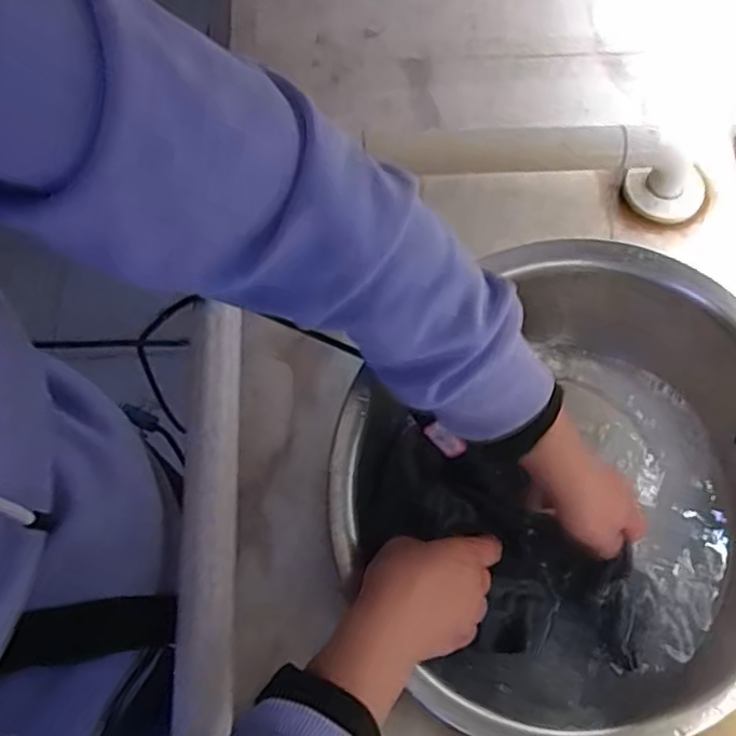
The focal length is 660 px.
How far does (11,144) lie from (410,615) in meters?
0.28

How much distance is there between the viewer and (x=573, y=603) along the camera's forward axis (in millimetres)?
488

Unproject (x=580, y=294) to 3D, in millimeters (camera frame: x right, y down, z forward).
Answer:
(167, -57, 515)

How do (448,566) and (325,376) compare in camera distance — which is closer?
(448,566)

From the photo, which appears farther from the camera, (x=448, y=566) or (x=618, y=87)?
(x=618, y=87)

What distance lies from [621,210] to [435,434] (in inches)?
13.65

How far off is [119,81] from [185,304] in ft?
0.98

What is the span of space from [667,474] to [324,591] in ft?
0.99

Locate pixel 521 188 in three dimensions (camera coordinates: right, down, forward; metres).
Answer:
(0.152, -0.172, 0.657)

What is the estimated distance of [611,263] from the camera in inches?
19.02

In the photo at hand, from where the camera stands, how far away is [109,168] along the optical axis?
26.0 centimetres

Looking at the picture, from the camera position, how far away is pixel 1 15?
225 mm

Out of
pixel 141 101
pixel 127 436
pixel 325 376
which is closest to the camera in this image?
pixel 141 101

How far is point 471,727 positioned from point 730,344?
0.34 metres

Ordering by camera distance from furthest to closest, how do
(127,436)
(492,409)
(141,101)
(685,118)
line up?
1. (685,118)
2. (127,436)
3. (492,409)
4. (141,101)

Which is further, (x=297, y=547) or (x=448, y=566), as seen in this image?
(x=297, y=547)

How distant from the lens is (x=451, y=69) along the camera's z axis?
28.92 inches

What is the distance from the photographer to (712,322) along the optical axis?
480mm

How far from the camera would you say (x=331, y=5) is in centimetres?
79.1

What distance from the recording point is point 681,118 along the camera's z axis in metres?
0.68

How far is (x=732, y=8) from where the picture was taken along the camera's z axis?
76.4 cm

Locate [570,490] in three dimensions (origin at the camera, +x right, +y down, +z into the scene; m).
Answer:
(0.128, 0.077, 0.400)

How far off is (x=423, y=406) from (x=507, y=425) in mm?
49
